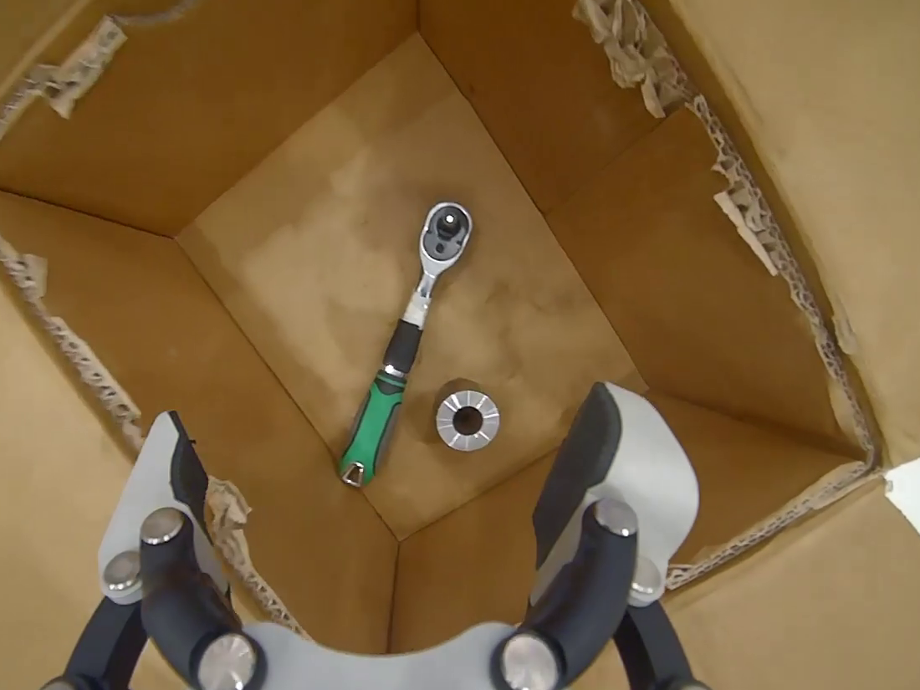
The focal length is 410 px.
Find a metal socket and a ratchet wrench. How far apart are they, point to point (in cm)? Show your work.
Metal socket: at (466, 423), depth ≈ 27.3 cm
Ratchet wrench: at (411, 350), depth ≈ 27.8 cm
Offset in the image plane ≈ 6.2 cm
Depth offset = 27.8 − 27.3 = 0.5 cm
Distance = √(offset in the image plane² + depth offset²) = √(6.2² + 0.5²) = 6.2 cm
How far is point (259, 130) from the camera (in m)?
0.24
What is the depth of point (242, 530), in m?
0.18
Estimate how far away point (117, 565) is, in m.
0.08
